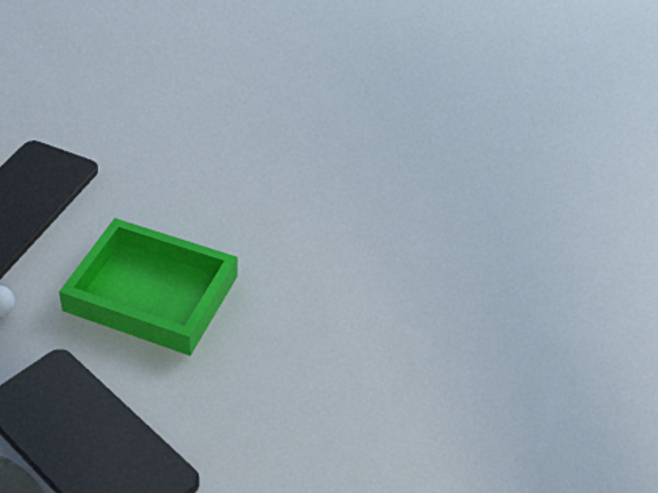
Q1. Please give distance of pixel [211, 300] from the phone @ [10, 211].
A1. Approximately 19.7 cm.

Q2. Give the depth of the phone @ [10, 211] relative to the camera.
A2. It's about 77.2 cm away.

Q3. Depth to the tray @ [150, 285], please.
A3. The camera is 73.5 cm from the tray @ [150, 285].

Q4. Checking: how far is pixel [81, 398] from my camera right now?
A4. Looks like 65.2 cm.

Q5. Depth estimate for pixel [170, 279], please.
A5. 74.1 cm from the camera.

Q6. how far away is pixel [123, 316] from the camera in this shot
A6. Depth: 69.1 cm.

Q7. Camera-to-pixel [211, 300] range?
A7. About 70.5 cm from the camera.

